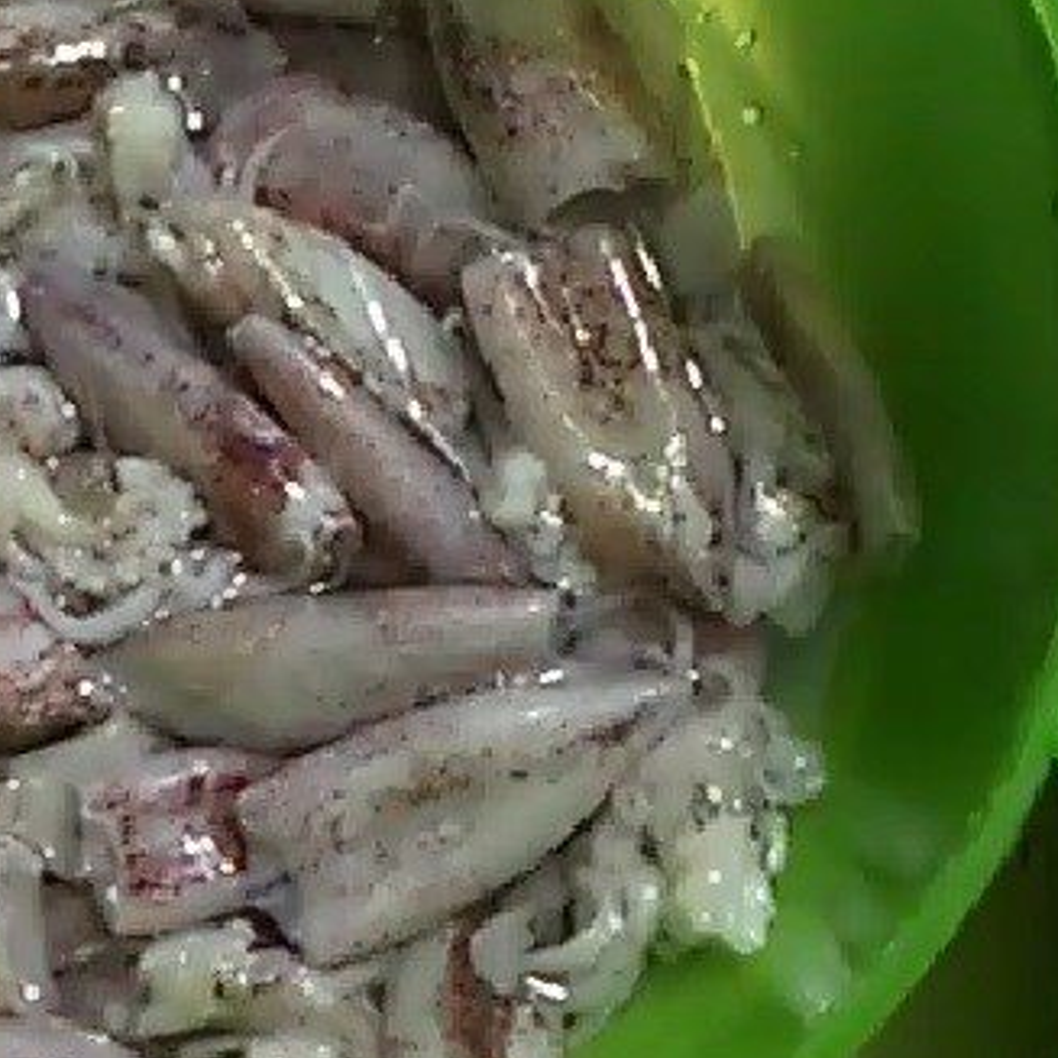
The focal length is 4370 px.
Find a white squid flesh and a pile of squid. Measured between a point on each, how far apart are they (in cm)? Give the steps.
White squid flesh: pixel (331, 658), depth ≈ 57.1 cm
Pile of squid: pixel (101, 506), depth ≈ 58.8 cm
Difference in the image plane ≈ 3.5 cm
Depth difference = 58.8 − 57.1 = 1.7 cm
Total distance = √(difference in the image plane² + depth difference²) = √(3.5² + 1.7²) = 3.9 cm
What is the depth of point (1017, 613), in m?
0.544
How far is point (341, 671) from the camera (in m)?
0.571
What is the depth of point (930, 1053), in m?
0.588
